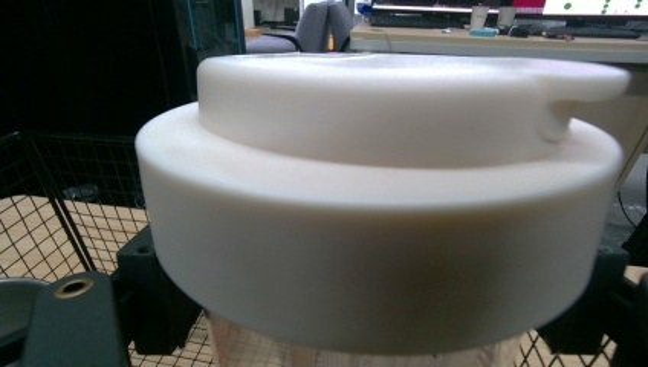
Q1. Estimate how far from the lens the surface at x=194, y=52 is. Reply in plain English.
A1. Its depth is about 1.30 metres.

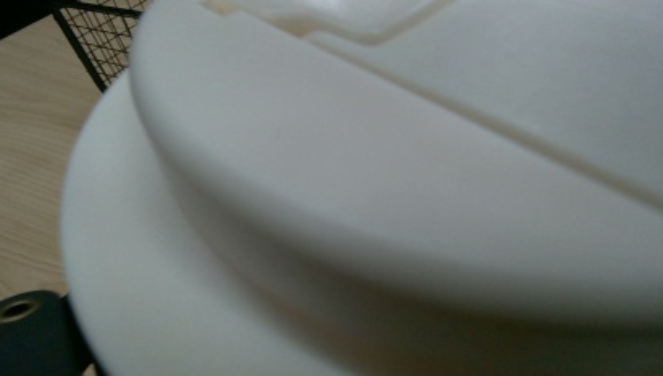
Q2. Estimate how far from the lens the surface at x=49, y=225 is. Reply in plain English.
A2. Its depth is about 0.24 metres.

